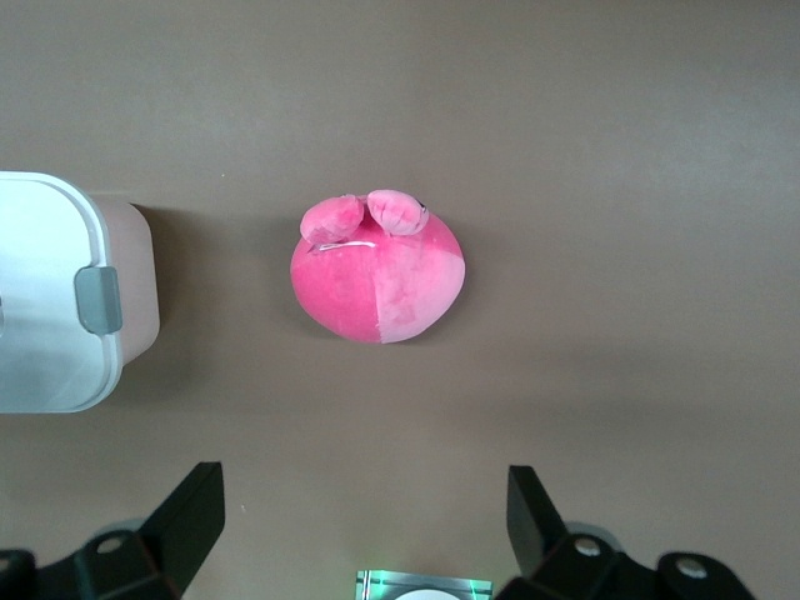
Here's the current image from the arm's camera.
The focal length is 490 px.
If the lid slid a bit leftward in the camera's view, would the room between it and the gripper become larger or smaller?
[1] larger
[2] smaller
[1]

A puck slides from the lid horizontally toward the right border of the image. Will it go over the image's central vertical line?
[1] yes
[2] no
[1]

